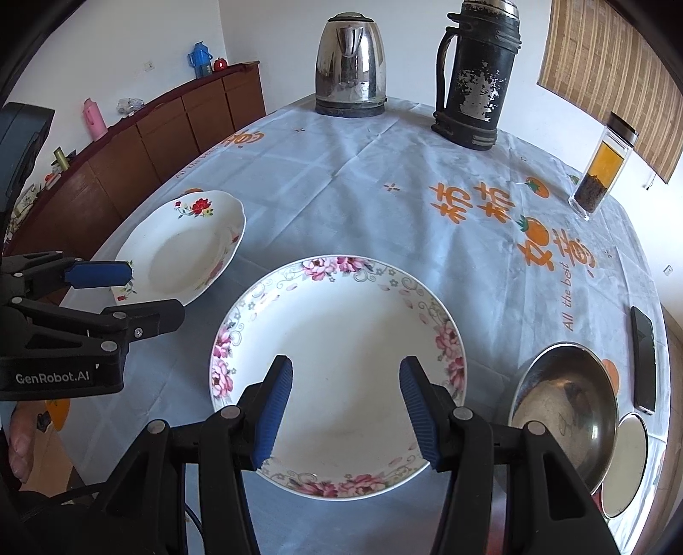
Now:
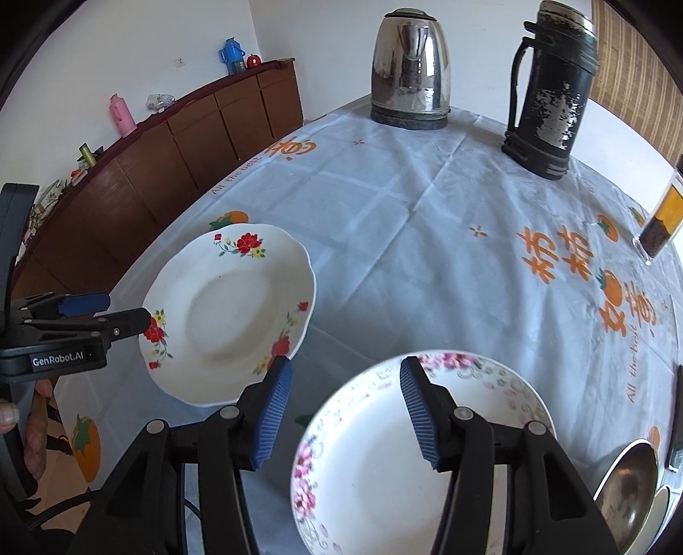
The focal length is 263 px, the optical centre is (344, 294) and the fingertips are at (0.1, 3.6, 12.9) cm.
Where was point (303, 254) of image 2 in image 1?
[240, 207]
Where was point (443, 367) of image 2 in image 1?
[339, 271]
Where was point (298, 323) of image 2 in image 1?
[231, 250]
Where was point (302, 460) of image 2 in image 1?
[220, 343]
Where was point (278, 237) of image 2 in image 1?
[223, 198]
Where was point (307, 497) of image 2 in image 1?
[225, 379]
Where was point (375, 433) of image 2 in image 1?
[287, 330]
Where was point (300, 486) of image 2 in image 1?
[218, 366]
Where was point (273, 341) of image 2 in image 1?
[212, 269]
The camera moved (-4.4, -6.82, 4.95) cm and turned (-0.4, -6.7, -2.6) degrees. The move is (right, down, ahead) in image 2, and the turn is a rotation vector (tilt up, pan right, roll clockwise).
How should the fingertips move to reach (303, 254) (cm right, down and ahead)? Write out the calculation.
Match in image 1: (240, 207)
Lens distortion: too large to triangulate
Depth by eye ≈ 21.9 cm
Right of the camera = (x − centre x) × depth ÷ focal length = (303 − 344) × 21.9 ÷ 263 = -3.4 cm
Down from the camera = (y − centre y) × depth ÷ focal length = (254 − 294) × 21.9 ÷ 263 = -3.3 cm
From the fingertips = (right, down, depth) − fingertips = (-3.4, -3.3, 21.9) − (0.1, 3.6, 12.9) = (-3.5, -6.9, 9.0) cm
Between the fingers? no
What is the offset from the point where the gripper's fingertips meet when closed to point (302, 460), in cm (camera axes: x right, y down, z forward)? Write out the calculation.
Match in image 1: (220, 343)
Lens distortion: too large to triangulate
Depth by eye ≈ 13.1 cm
Right of the camera ≈ -2.5 cm
Down from the camera ≈ 9.8 cm
From the fingertips = (right, down, depth) − fingertips = (-2.5, 9.8, 13.1) − (0.1, 3.6, 12.9) = (-2.6, 6.2, 0.2) cm
Between the fingers? no
